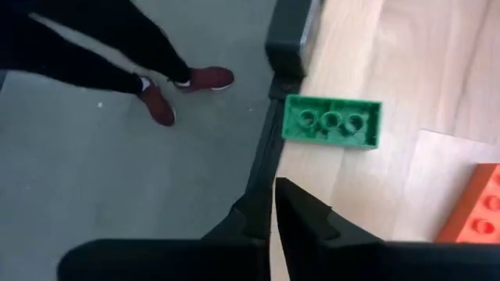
1. width check, the small green studded plastic brick seen at column 330, row 122 vs 1.8 centimeters: is it wider
a. No b. Yes
b
2. How far does the small green studded plastic brick seen at column 330, row 122 extend at its longest?
a. 23.9 centimeters b. 6.3 centimeters c. 12.3 centimeters d. 46.3 centimeters
b
